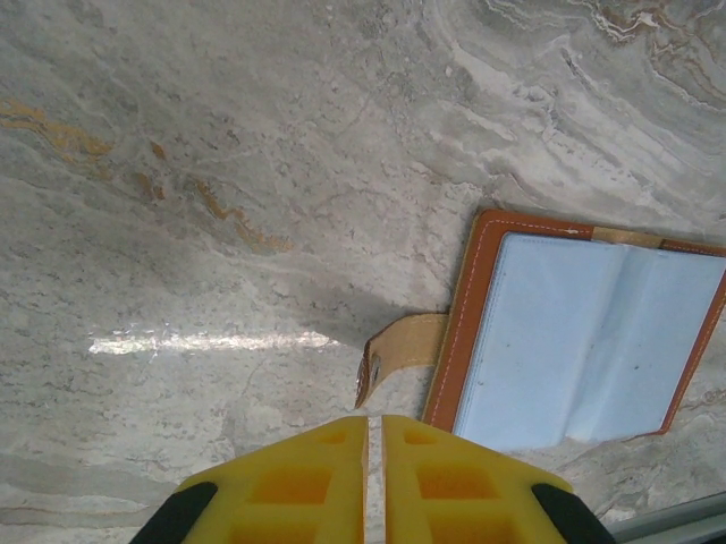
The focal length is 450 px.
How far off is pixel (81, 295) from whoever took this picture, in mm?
~120 mm
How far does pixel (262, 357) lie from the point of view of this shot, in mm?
~146 mm
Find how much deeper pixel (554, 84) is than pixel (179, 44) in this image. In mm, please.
~45 mm
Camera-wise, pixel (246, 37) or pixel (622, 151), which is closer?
pixel (246, 37)
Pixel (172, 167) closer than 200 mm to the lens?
yep
